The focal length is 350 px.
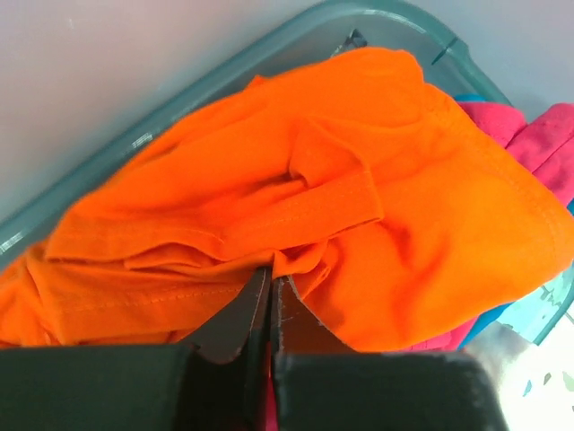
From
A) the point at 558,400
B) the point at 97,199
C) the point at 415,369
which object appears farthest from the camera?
the point at 558,400

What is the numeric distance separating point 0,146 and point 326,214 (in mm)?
145

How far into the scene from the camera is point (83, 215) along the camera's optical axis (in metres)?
0.162

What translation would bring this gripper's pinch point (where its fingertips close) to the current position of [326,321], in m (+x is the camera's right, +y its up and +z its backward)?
(0.023, -0.019, -0.001)

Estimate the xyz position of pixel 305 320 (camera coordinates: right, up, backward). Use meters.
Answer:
(0.003, -0.026, -0.090)

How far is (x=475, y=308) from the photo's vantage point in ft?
0.531

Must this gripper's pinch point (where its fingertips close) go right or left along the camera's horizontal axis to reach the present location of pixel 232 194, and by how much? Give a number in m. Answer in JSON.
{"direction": "left", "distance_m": 0.020}

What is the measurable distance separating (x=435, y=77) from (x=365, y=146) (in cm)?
12.2

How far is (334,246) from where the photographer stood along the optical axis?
0.522ft

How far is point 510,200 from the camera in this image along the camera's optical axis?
17.6 cm

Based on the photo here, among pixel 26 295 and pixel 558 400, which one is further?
pixel 558 400

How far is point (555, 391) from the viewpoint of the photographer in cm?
29.4

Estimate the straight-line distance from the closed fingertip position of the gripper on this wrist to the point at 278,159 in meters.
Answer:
0.053

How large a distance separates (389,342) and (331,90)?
122 mm

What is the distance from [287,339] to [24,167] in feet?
0.533

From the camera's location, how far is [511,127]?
0.680ft

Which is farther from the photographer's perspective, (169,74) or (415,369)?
(169,74)

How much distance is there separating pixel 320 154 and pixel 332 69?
0.059m

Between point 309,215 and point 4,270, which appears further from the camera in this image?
point 4,270

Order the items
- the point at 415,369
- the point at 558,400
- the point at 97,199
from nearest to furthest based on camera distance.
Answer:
1. the point at 415,369
2. the point at 97,199
3. the point at 558,400

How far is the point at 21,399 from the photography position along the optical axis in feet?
0.099

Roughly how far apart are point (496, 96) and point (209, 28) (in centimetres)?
18.3

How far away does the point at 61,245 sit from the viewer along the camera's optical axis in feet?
0.489

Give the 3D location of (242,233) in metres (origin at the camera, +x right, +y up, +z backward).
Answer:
(-0.021, -0.006, -0.147)

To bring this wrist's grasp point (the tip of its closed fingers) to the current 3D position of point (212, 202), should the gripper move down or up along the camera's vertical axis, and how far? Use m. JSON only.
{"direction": "up", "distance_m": 0.032}

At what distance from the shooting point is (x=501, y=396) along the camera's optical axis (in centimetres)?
28.6

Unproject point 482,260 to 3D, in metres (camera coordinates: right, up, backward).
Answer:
(0.090, -0.020, -0.163)
